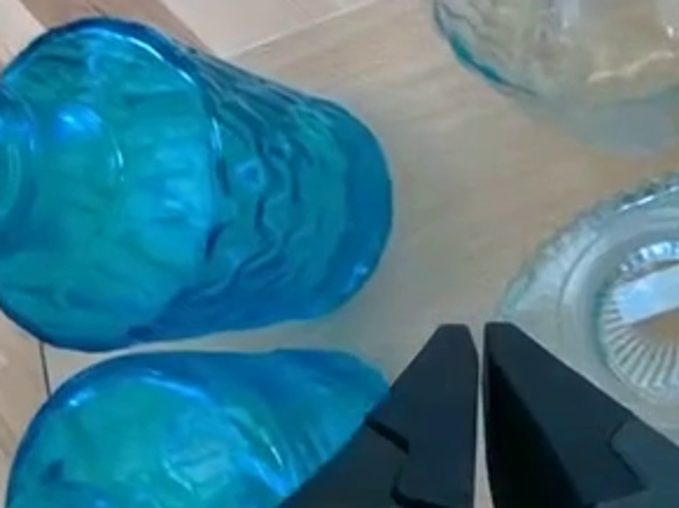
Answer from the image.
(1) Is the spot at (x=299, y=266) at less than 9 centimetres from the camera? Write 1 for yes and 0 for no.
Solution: 0
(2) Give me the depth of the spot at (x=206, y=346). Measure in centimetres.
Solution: 23.1 centimetres
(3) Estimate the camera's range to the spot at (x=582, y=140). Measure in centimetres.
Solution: 18.6 centimetres
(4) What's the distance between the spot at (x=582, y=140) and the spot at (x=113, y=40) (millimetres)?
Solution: 112 millimetres
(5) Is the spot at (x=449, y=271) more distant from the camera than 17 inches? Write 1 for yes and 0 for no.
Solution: 0
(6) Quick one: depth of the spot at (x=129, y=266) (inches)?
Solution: 5.2 inches
